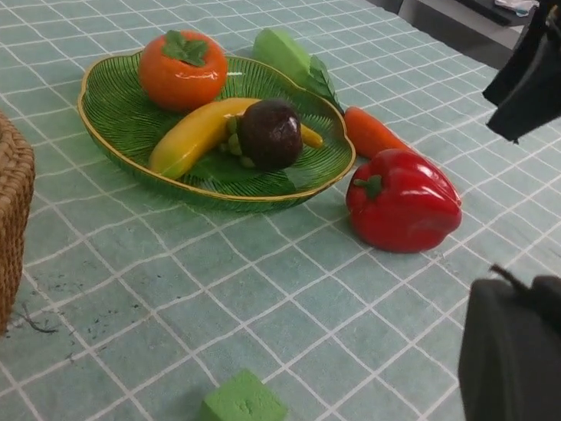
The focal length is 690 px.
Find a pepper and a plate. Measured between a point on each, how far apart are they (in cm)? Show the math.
Pepper: at (401, 195), depth ≈ 55.4 cm
Plate: at (126, 123), depth ≈ 61.6 cm
Difference across the image ≈ 24.0 cm
Depth difference = 61.6 - 55.4 = 6.2 cm
Distance = √(difference across the image² + depth difference²) = √(24.0² + 6.2²) = 24.8 cm
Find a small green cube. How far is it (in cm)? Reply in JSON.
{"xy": [241, 400], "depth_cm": 38.2}
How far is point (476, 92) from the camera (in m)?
0.921
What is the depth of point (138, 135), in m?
0.605
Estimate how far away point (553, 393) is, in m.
0.085
